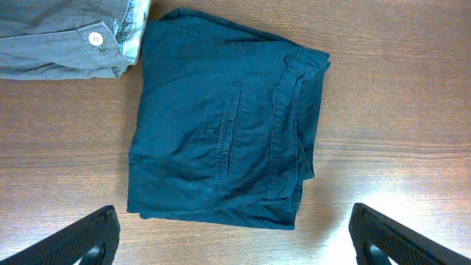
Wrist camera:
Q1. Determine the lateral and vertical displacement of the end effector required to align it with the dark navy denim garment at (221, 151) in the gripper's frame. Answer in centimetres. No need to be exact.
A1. Left by 2 cm; down by 9 cm

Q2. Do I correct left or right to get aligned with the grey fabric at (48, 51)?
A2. Left

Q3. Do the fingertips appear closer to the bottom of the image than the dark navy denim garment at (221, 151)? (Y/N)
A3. Y

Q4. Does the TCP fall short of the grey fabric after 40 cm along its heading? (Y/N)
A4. N

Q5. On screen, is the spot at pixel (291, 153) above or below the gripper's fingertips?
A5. Above

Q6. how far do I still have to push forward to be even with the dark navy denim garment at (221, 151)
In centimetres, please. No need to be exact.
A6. 21 cm

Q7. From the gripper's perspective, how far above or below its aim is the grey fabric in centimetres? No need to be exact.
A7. Up by 4 cm

